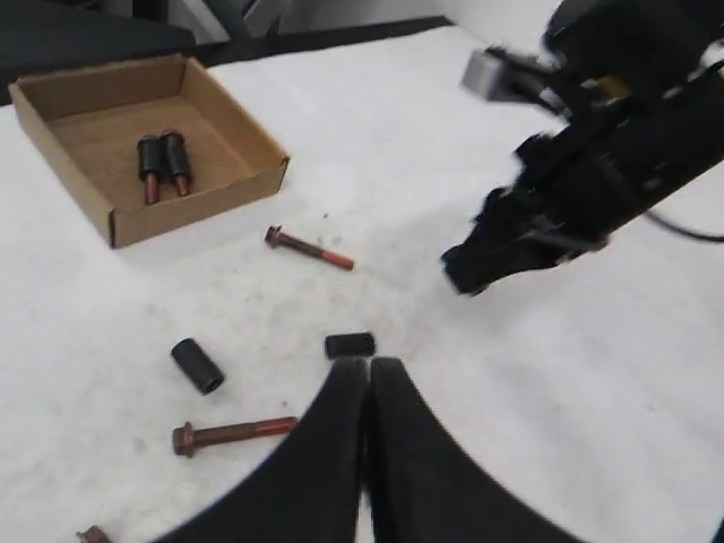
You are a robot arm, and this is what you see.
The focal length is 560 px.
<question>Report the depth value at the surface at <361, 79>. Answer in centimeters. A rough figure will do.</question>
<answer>66 cm</answer>
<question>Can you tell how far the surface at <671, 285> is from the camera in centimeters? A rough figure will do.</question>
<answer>57 cm</answer>
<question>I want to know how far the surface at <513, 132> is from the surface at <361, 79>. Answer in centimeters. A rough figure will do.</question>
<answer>20 cm</answer>
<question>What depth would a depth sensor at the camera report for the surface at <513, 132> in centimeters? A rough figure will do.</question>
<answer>69 cm</answer>
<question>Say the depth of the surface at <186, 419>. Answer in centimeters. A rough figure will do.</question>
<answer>34 cm</answer>
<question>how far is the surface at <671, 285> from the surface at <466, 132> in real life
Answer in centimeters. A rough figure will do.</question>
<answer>27 cm</answer>
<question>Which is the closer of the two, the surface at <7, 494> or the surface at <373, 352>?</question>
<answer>the surface at <7, 494></answer>
